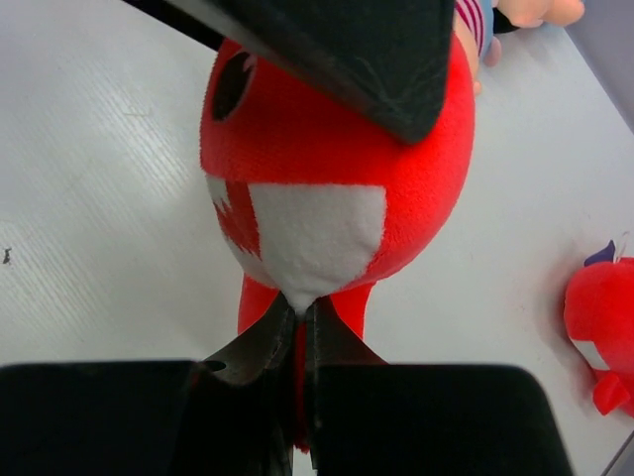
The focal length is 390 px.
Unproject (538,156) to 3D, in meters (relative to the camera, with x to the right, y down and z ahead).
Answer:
(0.253, -0.098, 0.448)

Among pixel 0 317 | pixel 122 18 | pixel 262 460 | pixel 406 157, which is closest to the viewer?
pixel 262 460

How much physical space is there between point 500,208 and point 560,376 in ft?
0.633

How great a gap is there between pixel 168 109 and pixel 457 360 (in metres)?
0.360

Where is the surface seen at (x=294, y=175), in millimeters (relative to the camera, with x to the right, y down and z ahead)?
(-6, -16, 97)

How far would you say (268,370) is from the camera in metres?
0.070

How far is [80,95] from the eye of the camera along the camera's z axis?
32.3cm

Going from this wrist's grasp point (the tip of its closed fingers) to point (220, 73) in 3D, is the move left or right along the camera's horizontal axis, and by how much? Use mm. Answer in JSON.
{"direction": "left", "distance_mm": 22}

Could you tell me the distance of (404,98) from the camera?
0.076 m

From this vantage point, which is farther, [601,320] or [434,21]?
[601,320]

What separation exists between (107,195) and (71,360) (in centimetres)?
13.2

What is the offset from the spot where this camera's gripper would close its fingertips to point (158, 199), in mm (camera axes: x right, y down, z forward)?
(-131, -54, 181)

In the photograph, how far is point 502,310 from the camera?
41.0cm

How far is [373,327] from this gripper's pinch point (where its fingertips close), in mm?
236

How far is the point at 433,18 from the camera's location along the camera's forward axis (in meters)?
0.071

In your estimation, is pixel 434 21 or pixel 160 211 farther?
pixel 160 211

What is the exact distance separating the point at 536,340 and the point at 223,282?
0.334 m

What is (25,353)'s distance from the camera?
0.292 metres

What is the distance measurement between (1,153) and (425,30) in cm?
35.5

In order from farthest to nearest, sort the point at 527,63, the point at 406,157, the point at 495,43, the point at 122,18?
1. the point at 527,63
2. the point at 495,43
3. the point at 122,18
4. the point at 406,157

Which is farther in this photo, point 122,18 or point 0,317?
point 122,18

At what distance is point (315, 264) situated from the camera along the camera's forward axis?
0.343ft

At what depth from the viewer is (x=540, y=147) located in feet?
1.478

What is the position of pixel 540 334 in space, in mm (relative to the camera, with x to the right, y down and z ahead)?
(240, 101, 420)

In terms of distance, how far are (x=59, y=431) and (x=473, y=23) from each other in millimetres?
410

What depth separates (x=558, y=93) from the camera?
0.468 meters

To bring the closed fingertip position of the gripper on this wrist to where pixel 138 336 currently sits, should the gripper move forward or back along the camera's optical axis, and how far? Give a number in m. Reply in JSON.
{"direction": "forward", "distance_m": 0.165}
